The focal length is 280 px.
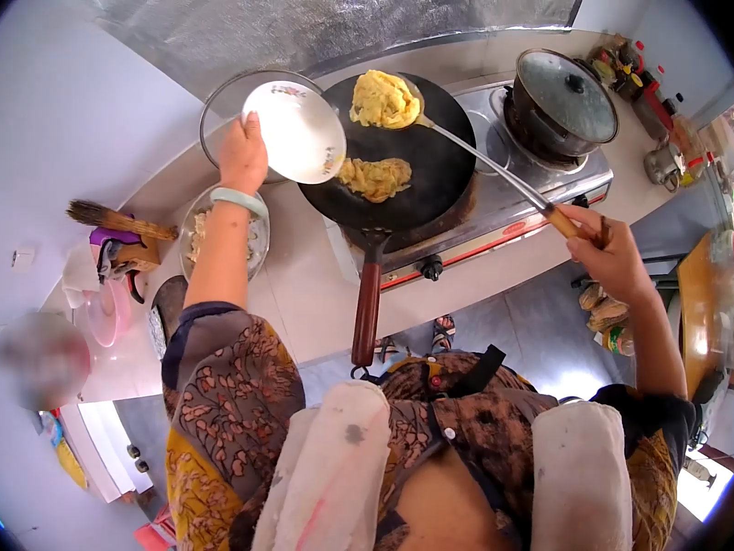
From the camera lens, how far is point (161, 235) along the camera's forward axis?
0.72 meters

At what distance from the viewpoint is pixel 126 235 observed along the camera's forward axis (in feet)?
2.00

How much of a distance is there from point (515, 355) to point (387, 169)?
106.2 centimetres

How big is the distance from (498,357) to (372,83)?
43.4 centimetres

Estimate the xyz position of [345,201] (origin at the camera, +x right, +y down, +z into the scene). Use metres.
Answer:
(-0.036, -0.123, 0.457)

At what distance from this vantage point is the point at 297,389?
0.34 metres

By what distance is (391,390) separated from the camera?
362 mm

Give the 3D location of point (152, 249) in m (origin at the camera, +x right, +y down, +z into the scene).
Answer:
(-0.769, -0.088, 0.796)

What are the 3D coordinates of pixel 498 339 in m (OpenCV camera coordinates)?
(0.602, 0.292, 1.165)

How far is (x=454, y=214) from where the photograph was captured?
524mm

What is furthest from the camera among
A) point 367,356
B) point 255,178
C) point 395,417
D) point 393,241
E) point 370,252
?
point 393,241

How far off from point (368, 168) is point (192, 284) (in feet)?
1.25

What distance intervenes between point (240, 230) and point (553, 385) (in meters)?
1.54

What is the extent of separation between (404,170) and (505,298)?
3.146 ft

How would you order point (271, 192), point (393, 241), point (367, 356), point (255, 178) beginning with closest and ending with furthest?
point (255, 178)
point (367, 356)
point (393, 241)
point (271, 192)

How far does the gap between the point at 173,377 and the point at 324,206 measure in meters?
0.34

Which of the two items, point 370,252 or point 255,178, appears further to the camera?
point 370,252

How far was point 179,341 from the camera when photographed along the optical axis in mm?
235

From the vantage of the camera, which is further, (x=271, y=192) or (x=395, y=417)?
(x=271, y=192)

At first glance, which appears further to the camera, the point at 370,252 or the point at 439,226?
the point at 439,226

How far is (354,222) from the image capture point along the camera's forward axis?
18.23 inches

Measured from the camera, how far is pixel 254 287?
0.68 m

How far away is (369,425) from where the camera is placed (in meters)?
0.20
